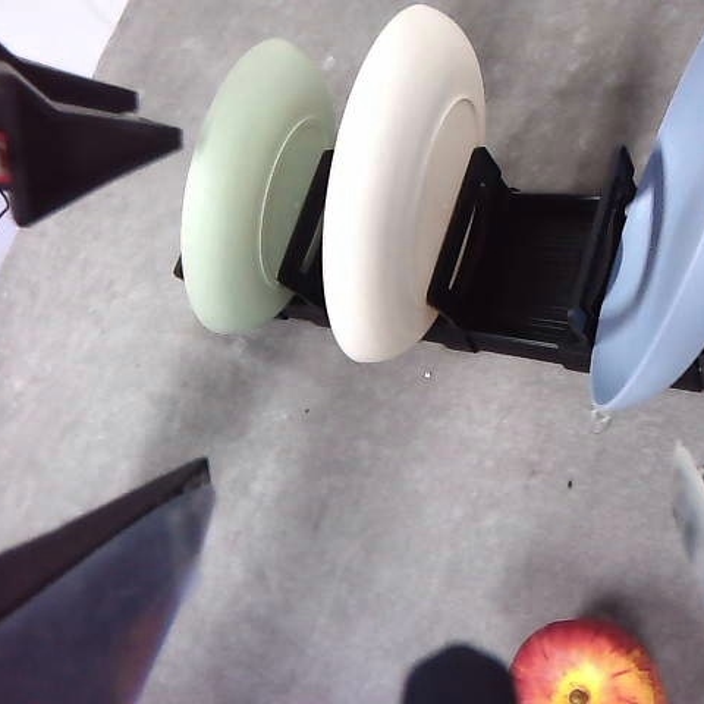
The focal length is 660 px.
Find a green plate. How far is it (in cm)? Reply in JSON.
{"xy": [247, 184], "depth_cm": 38.7}
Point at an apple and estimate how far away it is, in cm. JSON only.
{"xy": [585, 666], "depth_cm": 29.6}
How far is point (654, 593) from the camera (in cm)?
34.9
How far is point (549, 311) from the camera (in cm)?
42.6
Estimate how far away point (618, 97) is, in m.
0.47
